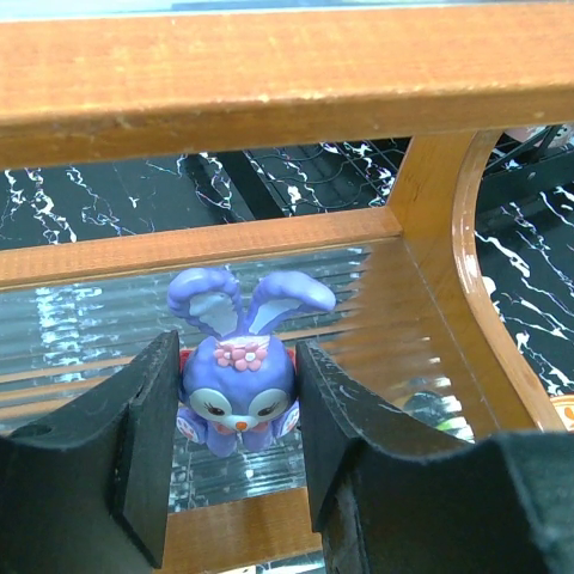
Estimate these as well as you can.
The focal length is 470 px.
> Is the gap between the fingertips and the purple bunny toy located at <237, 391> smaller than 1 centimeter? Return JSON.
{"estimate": false}
